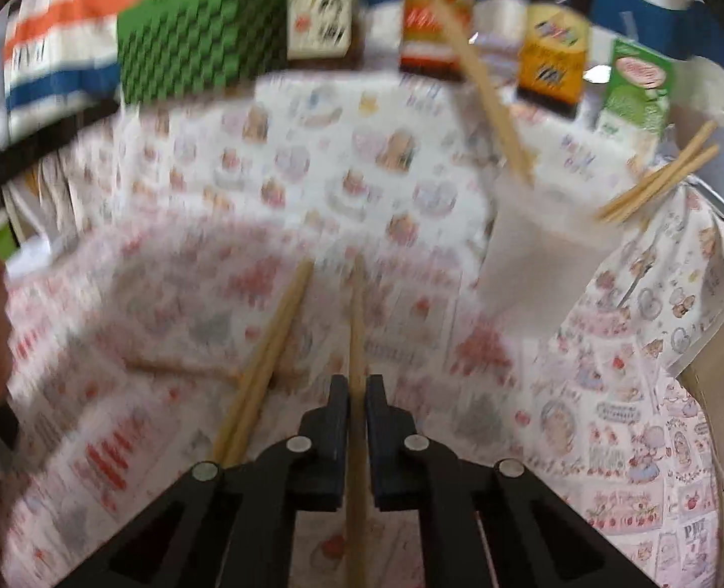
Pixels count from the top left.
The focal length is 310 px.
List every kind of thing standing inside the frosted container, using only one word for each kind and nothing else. Sticks
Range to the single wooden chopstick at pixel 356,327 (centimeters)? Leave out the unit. 16.9
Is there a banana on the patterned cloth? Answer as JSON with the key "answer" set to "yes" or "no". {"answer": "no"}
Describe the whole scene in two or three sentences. A black gripper reaches over a surface covered with a white cloth printed with small, mostly red and pink pictures. Several thin wooden sticks lie on the cloth, and more stand in a frosted cup on the right. Colourful packages and a green woven object are along the back.
